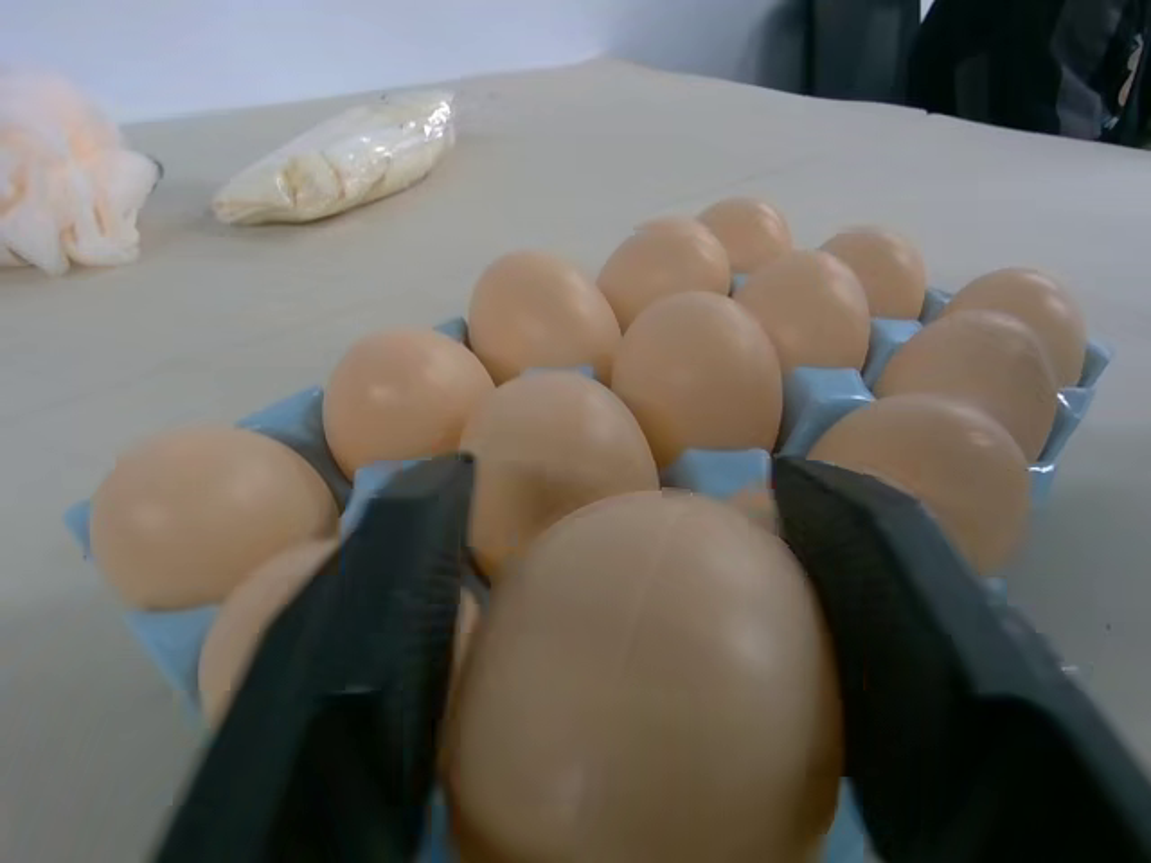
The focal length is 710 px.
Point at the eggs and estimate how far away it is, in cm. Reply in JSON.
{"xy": [650, 684], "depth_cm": 6.7}
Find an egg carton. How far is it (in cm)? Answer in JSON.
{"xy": [819, 401], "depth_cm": 16.5}
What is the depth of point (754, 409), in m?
0.160
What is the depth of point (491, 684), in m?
0.073
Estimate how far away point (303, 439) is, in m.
0.153
